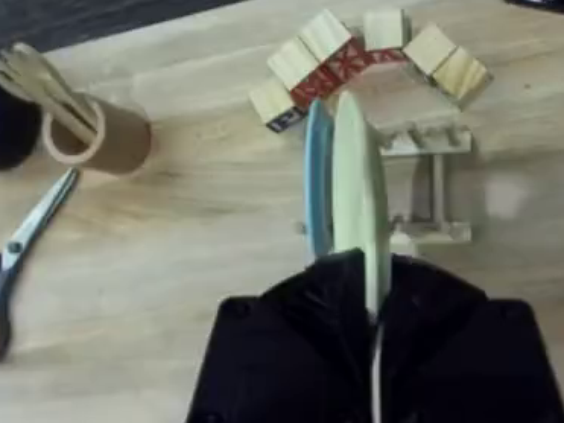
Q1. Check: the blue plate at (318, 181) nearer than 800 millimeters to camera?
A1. Yes

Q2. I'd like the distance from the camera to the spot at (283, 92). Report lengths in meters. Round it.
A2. Approx. 0.44 meters

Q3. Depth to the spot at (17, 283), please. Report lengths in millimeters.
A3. Approx. 554 millimeters

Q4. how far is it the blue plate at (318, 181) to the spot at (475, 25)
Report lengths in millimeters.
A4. Approx. 203 millimeters

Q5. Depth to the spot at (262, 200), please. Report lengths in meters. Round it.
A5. Approx. 0.47 meters

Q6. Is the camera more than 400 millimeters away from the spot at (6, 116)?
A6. Yes

